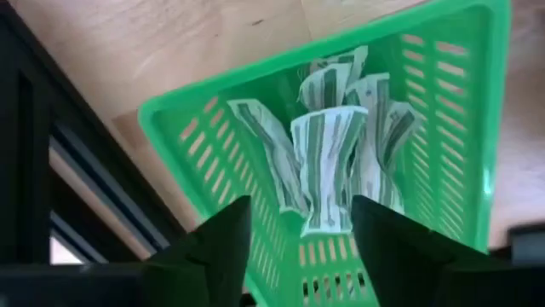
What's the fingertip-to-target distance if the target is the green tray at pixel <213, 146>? about 48 mm
